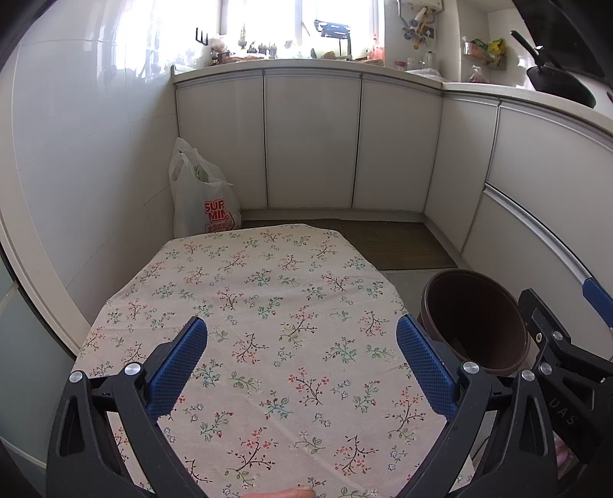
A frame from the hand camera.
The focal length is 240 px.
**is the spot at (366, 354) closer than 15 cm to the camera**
No.

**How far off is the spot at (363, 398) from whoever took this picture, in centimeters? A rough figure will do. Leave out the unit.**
26

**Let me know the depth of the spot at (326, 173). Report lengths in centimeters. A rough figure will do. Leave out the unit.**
102

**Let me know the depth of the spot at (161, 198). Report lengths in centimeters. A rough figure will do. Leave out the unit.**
80

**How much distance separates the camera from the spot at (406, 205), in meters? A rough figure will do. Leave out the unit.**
1.11

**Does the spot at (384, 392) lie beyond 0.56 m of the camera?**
No.

